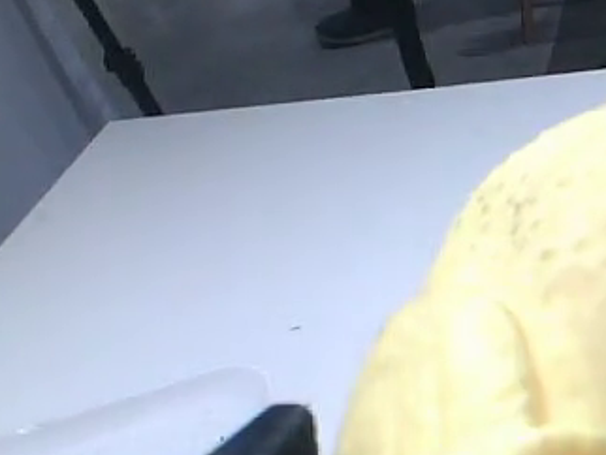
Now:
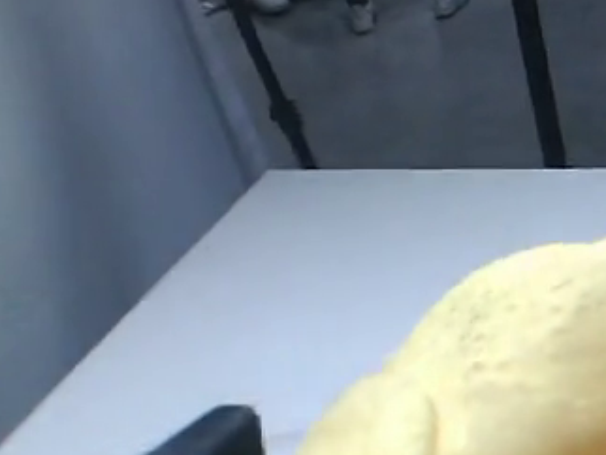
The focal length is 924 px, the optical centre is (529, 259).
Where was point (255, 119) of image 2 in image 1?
[89, 71]
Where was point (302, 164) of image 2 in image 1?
[146, 113]
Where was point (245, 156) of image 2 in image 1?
[91, 115]
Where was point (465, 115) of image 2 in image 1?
[325, 58]
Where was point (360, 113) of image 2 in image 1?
[211, 66]
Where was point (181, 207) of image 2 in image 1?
[17, 173]
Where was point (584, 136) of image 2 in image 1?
[451, 68]
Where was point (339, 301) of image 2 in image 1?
[208, 250]
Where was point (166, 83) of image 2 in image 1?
out of view
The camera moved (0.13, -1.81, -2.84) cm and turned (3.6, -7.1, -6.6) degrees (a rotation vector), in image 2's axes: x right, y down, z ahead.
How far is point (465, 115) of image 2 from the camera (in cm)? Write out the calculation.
Match in image 1: (325, 58)
Lens distortion: small
Corrected for the turn = (325, 58) rotated by (-3.6, 7.1, 6.6) degrees = (464, 106)
Shift in y = 106 - 115 = -9 px, too small to triangulate
Depth by eye: about 263.4 cm
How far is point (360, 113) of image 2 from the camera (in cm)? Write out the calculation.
Match in image 1: (211, 66)
Lens distortion: small
Corrected for the turn = (211, 66) rotated by (-3.6, 7.1, 6.6) degrees = (357, 104)
Shift in y = 104 - 113 = -9 px, too small to triangulate
Depth by eye: about 276.0 cm
